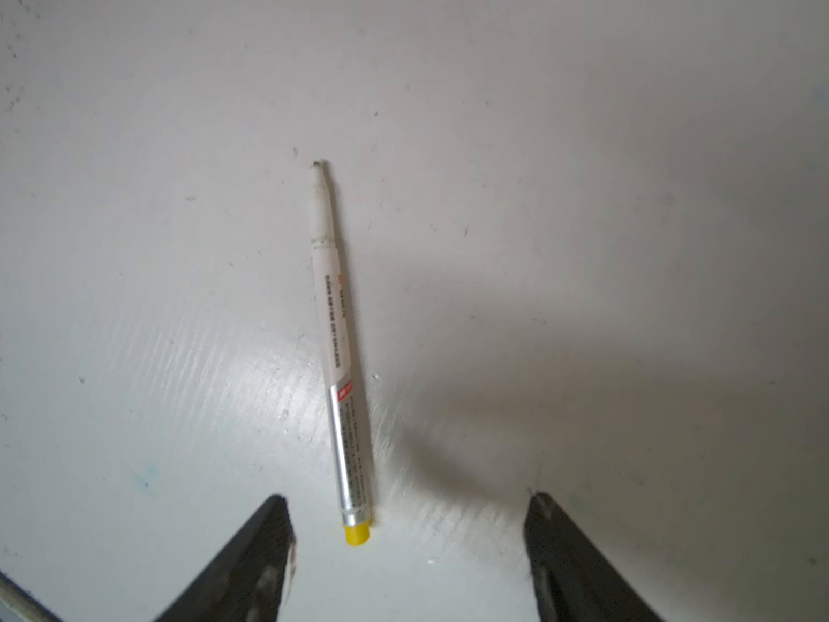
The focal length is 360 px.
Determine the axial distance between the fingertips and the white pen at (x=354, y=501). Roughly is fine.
3 centimetres
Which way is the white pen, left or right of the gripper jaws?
Left
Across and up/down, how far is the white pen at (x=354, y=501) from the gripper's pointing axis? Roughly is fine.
2 centimetres to the left and 3 centimetres down
